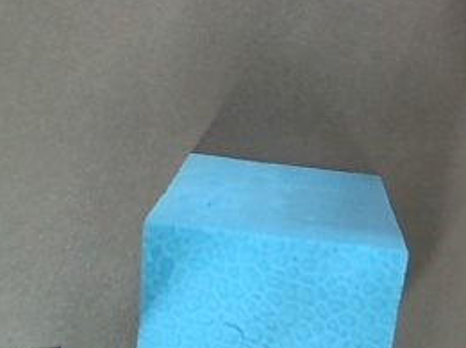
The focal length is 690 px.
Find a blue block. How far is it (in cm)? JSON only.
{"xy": [272, 281], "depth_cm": 15.1}
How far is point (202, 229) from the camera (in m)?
0.148
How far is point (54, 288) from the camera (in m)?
0.217
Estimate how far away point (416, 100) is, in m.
0.207
